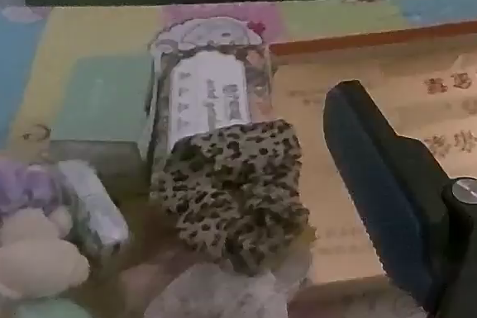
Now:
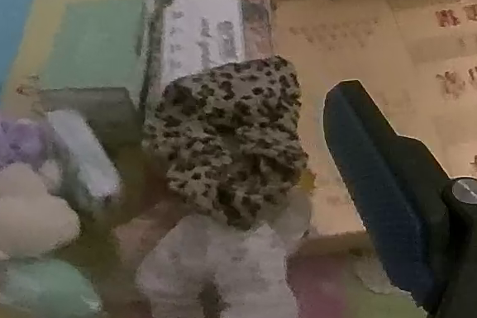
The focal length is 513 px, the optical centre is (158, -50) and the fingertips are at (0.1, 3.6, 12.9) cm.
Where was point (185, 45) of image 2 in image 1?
[192, 104]
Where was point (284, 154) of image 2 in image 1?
[288, 210]
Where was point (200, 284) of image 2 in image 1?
out of view
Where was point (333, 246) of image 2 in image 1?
[328, 294]
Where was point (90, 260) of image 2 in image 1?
[97, 302]
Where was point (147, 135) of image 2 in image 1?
[156, 187]
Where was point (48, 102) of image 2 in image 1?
[57, 151]
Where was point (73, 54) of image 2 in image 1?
[80, 107]
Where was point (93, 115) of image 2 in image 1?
[101, 166]
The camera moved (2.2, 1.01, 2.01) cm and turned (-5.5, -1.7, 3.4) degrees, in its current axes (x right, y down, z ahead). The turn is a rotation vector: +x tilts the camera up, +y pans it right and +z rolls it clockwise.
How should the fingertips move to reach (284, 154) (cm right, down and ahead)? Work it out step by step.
Match in image 1: (288, 210)
Lens distortion: too large to triangulate
Depth ≈ 22.5 cm
Right of the camera ≈ 6.0 cm
Down from the camera ≈ 9.7 cm
Offset = (right, down, depth) − fingertips = (6.0, 9.7, 22.5) − (0.1, 3.6, 12.9) = (5.9, 6.1, 9.6) cm
Is that point where the fingertips would close? no
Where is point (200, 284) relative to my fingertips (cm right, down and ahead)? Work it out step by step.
Match in image 1: out of view, so can't triangulate
Depth ≈ 21.8 cm
Right of the camera ≈ 2.1 cm
Down from the camera ≈ 16.8 cm
Offset = (right, down, depth) − fingertips = (2.1, 16.8, 21.8) − (0.1, 3.6, 12.9) = (2.0, 13.2, 8.9) cm
Is that point where the fingertips would close? no
